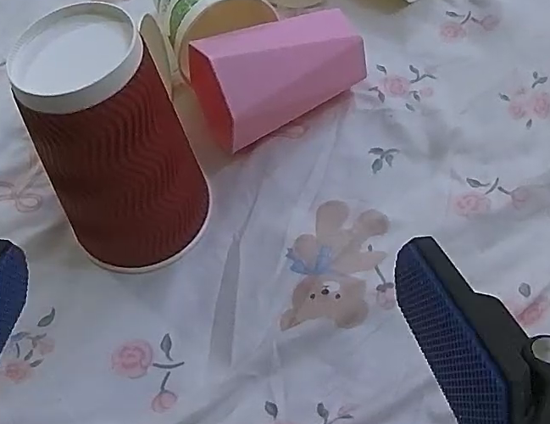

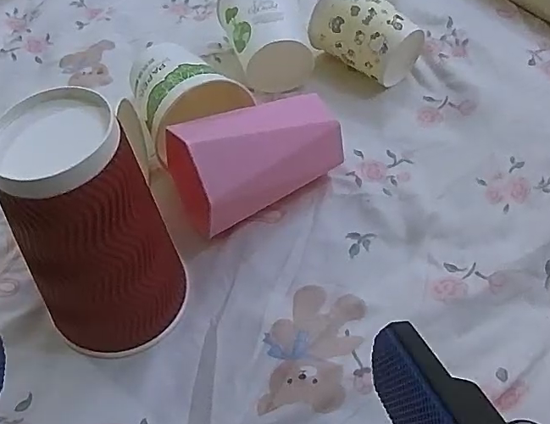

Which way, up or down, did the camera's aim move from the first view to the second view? Up.
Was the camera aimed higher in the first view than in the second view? No.
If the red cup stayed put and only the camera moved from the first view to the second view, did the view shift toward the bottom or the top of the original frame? The top.
